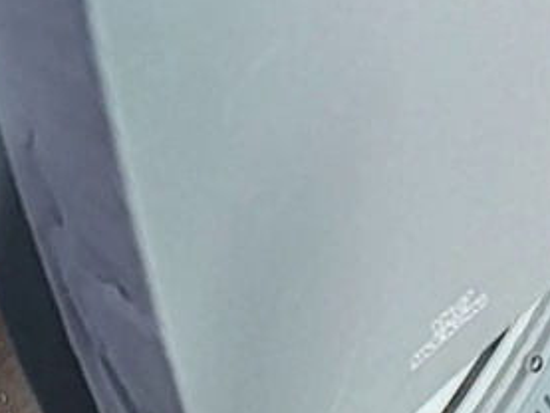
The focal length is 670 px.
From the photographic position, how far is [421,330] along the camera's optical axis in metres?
0.120

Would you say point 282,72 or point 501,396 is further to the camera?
point 501,396

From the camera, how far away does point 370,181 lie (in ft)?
0.307

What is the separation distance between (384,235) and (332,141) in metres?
0.022

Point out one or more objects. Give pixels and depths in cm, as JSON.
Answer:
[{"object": "grey book", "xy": [348, 82], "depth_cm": 8.4}]

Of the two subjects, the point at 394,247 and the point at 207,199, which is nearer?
the point at 207,199

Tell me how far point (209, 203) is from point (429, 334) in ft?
0.220

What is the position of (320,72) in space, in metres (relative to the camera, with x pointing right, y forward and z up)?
(0.006, 0.080, 0.016)

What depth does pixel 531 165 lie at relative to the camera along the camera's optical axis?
0.132 m

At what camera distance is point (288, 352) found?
0.089m

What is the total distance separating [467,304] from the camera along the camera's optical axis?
0.431ft

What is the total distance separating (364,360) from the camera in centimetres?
10.6

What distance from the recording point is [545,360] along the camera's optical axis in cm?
36.3

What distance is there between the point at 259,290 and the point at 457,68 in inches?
1.91

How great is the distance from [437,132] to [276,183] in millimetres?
35

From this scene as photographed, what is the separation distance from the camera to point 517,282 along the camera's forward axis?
14.7cm

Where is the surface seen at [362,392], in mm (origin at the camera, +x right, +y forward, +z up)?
(15, 109, -31)

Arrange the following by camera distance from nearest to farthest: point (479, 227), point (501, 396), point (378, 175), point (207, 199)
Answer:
point (207, 199) → point (378, 175) → point (479, 227) → point (501, 396)
